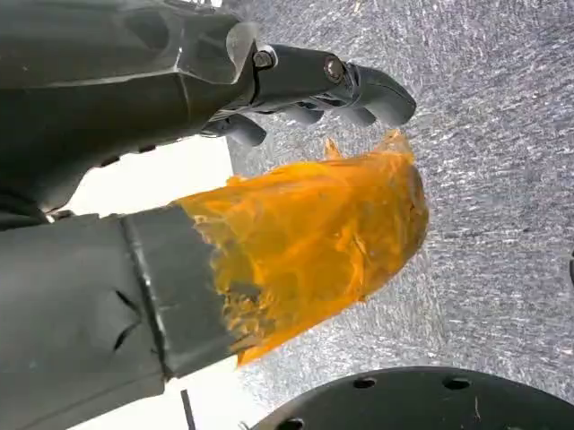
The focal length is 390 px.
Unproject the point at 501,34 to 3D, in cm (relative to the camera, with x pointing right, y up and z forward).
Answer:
(28.4, 23.9, 48.4)

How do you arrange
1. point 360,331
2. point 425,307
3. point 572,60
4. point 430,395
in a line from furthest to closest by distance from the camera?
1. point 360,331
2. point 425,307
3. point 572,60
4. point 430,395

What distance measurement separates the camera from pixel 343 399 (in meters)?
0.113

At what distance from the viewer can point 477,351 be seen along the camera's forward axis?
614 mm

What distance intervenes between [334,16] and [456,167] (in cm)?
38.5

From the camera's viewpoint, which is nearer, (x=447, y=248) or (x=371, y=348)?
(x=447, y=248)

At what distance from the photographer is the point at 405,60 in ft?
2.034

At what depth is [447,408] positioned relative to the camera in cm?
10.4

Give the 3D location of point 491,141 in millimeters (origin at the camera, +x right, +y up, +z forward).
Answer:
(292, 104, 524)

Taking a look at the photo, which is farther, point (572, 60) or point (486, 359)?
point (486, 359)

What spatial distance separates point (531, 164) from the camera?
48.4 centimetres

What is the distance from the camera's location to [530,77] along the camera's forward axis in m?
0.465

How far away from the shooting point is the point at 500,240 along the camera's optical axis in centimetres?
54.3

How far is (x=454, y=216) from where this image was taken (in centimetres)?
60.3

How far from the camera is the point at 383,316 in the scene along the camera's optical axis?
79.4cm

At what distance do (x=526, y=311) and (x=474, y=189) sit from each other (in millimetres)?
193

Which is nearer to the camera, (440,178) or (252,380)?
(440,178)

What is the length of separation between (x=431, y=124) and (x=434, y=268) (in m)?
0.247

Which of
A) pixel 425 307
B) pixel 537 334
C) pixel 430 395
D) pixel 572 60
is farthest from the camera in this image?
pixel 425 307

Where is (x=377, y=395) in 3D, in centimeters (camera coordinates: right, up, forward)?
(2.7, -5.5, 11.4)

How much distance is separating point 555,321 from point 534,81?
32.4cm

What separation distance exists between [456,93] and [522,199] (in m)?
0.183

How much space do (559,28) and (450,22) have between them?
153 mm
